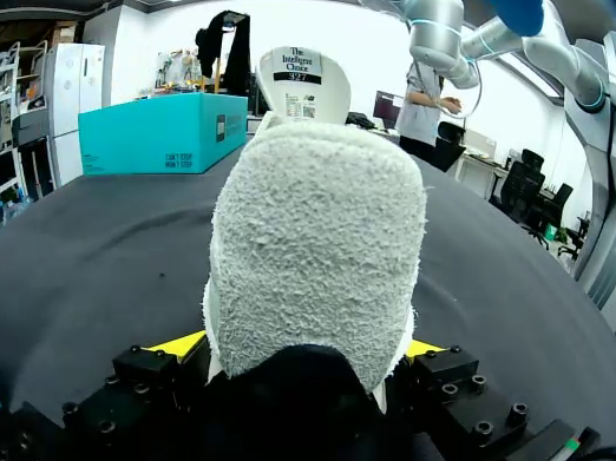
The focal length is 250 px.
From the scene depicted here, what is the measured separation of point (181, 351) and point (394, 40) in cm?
359.6

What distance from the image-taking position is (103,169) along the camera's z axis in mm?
357

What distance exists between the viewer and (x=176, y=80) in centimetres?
256.9

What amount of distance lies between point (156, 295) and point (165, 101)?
1.083 feet

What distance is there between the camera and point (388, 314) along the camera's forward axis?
2.40 inches

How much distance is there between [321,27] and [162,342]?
3.386 m

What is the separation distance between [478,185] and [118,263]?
13.460ft

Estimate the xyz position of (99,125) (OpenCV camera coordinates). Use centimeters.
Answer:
(-38.7, -20.6, 31.5)

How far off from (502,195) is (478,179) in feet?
3.949

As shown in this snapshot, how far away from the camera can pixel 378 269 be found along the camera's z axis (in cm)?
5.8

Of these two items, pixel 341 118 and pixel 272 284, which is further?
pixel 341 118

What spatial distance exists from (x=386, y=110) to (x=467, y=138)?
4.625 feet

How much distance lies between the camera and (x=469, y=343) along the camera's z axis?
13.9cm

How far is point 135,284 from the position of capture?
0.149 metres

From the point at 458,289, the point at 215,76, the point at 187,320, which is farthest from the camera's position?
the point at 215,76

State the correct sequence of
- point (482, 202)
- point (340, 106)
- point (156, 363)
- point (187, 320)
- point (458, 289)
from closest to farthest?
point (156, 363), point (187, 320), point (340, 106), point (458, 289), point (482, 202)

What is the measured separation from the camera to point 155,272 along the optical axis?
165 millimetres

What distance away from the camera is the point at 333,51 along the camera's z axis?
246.8 centimetres

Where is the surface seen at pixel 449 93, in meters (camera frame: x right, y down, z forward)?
(1.940, -1.888, 2.639)

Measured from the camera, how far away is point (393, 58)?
249.6 centimetres

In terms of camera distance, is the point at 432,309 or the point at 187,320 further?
the point at 432,309

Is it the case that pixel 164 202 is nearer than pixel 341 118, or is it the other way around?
pixel 341 118

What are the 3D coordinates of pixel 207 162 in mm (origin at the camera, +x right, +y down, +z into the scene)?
(-177, -123, 405)
